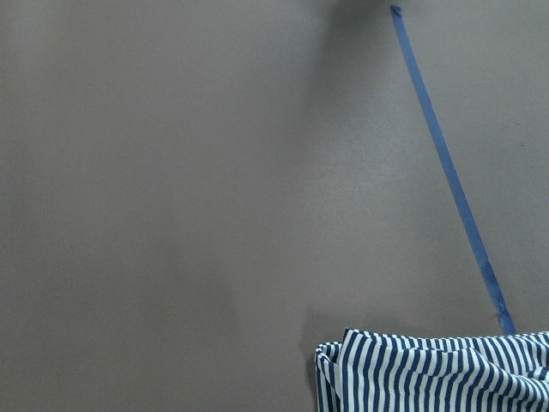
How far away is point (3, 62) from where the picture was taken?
0.32 m

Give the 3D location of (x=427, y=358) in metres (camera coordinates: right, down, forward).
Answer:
(0.096, 0.094, 0.251)

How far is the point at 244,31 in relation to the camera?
348 mm

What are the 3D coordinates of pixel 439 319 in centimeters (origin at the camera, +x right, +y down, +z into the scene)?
(11.5, 7.8, 27.8)

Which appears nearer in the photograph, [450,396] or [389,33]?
[450,396]

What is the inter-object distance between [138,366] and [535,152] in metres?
0.35

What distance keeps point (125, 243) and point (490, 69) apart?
340mm

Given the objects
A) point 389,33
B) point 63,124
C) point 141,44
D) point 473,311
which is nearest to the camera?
point 473,311

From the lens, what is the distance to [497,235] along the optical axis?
0.30 m

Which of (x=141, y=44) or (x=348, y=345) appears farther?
(x=141, y=44)

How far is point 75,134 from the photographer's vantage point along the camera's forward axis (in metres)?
0.30

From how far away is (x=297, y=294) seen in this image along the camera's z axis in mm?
275

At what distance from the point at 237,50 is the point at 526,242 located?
0.28m

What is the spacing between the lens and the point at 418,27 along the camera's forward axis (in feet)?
1.20

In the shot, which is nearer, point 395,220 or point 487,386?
point 487,386

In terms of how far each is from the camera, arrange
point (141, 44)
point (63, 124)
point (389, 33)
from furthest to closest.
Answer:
point (389, 33)
point (141, 44)
point (63, 124)

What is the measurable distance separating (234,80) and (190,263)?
0.16 m

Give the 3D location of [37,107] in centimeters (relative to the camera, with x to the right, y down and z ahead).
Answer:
(-18.3, -7.8, 30.7)

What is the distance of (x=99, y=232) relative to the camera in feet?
0.91

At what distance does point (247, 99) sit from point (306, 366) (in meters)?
0.21

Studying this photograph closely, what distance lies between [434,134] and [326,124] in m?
0.09

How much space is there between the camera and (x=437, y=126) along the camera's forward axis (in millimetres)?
330

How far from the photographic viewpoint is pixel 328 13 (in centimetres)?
36.2
